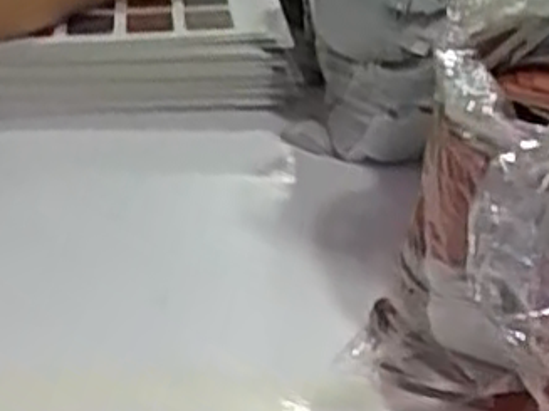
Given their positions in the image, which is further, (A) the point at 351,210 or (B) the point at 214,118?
(B) the point at 214,118

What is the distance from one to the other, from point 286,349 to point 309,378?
5.6 cm

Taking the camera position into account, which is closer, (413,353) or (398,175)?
(413,353)

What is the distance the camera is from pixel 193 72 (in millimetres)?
1127

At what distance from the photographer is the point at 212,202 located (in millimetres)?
1014

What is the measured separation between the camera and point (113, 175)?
3.456 ft

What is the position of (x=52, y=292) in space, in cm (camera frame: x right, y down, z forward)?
(-21.5, 8.4, 101.9)

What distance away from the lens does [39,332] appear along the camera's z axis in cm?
99.4

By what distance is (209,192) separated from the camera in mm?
1022

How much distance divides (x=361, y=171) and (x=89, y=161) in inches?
10.70

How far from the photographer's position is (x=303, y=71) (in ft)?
3.685

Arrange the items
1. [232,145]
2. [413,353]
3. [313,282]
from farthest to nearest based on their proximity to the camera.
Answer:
[232,145] → [313,282] → [413,353]

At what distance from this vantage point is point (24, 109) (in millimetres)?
1080

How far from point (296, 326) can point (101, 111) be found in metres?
0.391

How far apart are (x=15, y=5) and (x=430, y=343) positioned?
2.210 feet

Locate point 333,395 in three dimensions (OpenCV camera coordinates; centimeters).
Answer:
(4.1, 13.1, 73.6)

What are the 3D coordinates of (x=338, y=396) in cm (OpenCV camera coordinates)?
(4.4, 13.1, 73.0)

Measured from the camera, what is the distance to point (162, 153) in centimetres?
106.3

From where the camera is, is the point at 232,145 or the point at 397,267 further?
the point at 232,145

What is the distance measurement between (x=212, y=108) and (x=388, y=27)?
9.06 inches

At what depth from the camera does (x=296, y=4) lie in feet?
3.983

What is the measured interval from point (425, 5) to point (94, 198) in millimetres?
365

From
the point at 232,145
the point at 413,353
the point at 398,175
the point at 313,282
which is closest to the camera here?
the point at 413,353
